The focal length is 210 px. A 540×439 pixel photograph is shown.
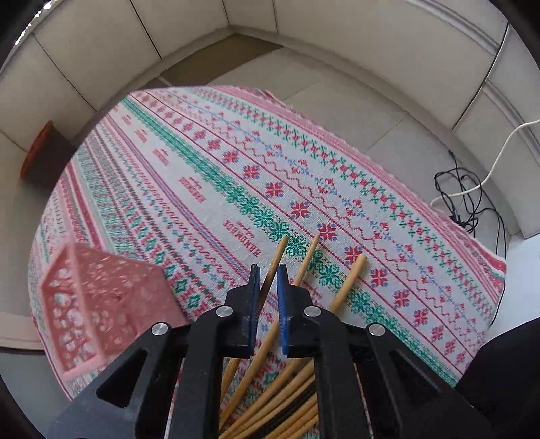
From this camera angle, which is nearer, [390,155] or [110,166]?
[110,166]

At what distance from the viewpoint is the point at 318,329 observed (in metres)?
0.071

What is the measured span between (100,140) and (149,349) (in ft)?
1.389

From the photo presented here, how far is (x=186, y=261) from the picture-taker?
0.655ft

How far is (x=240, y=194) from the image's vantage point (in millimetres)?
215

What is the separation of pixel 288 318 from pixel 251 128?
227mm

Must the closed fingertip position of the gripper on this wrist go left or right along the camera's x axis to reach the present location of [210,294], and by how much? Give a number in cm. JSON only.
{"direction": "left", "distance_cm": 5.8}

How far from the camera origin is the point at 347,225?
0.192m

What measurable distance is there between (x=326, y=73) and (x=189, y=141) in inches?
26.99

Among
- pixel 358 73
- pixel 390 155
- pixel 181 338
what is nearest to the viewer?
pixel 181 338

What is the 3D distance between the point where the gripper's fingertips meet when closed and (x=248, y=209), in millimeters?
94

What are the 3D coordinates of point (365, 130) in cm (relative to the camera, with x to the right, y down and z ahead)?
(28.4, -27.1, 53.7)

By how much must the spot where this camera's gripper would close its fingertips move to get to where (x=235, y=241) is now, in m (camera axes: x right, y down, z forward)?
(-0.033, -0.015, 0.070)

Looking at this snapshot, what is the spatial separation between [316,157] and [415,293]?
0.180 metres

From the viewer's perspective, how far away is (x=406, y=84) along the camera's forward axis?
431 mm

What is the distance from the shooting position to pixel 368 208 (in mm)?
194

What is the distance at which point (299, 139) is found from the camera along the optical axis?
0.228 metres

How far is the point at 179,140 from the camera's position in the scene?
0.828ft

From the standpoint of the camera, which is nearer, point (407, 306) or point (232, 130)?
point (407, 306)

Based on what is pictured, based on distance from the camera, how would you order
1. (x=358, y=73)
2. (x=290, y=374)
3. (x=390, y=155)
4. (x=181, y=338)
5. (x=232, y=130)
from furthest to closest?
(x=358, y=73)
(x=390, y=155)
(x=232, y=130)
(x=290, y=374)
(x=181, y=338)

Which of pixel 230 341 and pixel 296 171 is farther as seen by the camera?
pixel 296 171

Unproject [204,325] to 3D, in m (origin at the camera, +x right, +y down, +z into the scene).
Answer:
(-0.026, 0.041, 0.071)

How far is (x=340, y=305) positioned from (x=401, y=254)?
8.0 cm

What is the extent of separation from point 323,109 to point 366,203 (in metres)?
0.509

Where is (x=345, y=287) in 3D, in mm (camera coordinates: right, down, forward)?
(66, 58, 168)

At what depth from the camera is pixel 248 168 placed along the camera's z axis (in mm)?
223

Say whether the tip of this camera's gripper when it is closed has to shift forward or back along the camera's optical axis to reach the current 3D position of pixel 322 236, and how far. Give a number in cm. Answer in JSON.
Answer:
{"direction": "forward", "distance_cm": 6.1}
